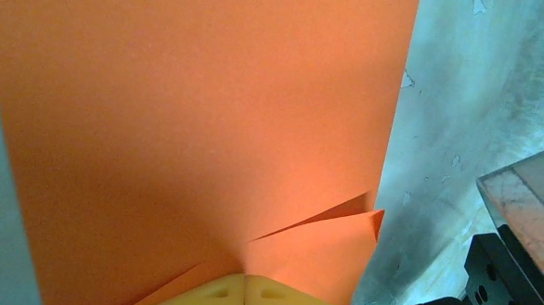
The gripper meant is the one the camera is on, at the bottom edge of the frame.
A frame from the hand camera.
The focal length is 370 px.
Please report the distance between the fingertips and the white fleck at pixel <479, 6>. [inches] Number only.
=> 5.4
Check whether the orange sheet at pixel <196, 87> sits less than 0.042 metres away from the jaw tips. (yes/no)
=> no
